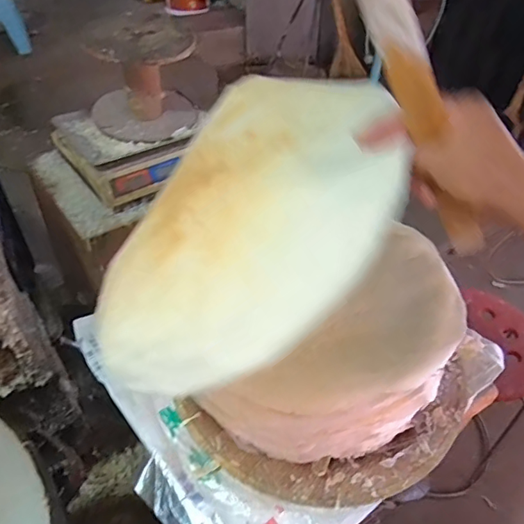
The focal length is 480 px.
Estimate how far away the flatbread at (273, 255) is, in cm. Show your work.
Edges: (362, 80), (153, 393)
Real size ≈ 35.1 cm
Size in the image = √((362 - 153)² + (393 - 80)²) = 376 px
Distance = focal length × real size / size in the image = 480 × 35.1 / 376 = 44.8 cm
